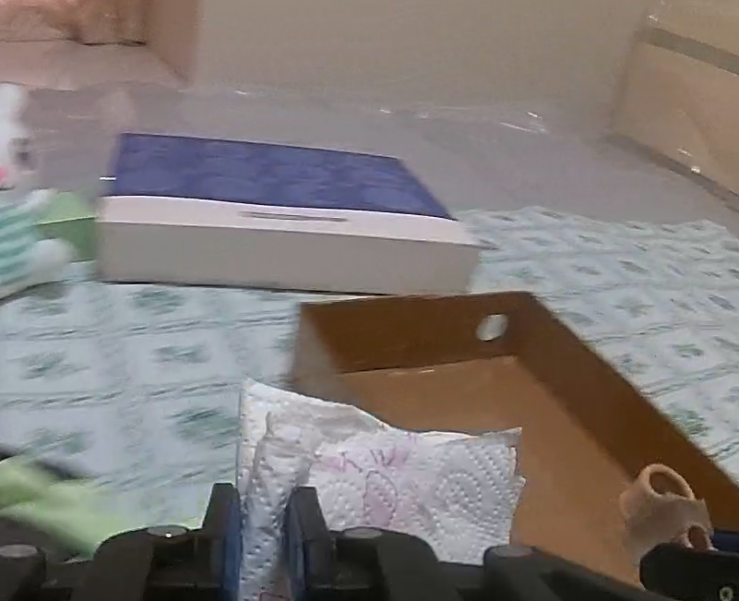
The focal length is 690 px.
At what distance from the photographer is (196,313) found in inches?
22.14

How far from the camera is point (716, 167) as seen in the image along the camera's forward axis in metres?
1.593

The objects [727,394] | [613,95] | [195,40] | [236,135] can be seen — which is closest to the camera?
[727,394]

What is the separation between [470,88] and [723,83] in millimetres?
680

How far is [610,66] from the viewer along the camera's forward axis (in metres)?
1.814

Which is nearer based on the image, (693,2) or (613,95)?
(693,2)

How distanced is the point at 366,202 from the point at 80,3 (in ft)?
5.076

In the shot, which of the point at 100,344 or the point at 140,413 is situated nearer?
the point at 140,413

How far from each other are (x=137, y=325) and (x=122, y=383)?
3.17 inches

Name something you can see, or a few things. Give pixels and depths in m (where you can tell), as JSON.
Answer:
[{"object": "lime-green strip", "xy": [37, 496], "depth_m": 0.266}, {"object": "folded tissue pack", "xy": [378, 486]}]

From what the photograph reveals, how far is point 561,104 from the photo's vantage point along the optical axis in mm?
1802

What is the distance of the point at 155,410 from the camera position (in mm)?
442

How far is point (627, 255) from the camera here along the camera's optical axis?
90.0 centimetres

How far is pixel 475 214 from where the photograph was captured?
36.08 inches

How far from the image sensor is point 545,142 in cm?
144.5

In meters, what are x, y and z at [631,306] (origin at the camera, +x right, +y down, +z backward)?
(0.299, 0.005, -0.744)

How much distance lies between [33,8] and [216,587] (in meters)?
2.118

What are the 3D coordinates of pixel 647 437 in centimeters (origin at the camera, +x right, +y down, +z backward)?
(20.0, 9.3, -45.7)
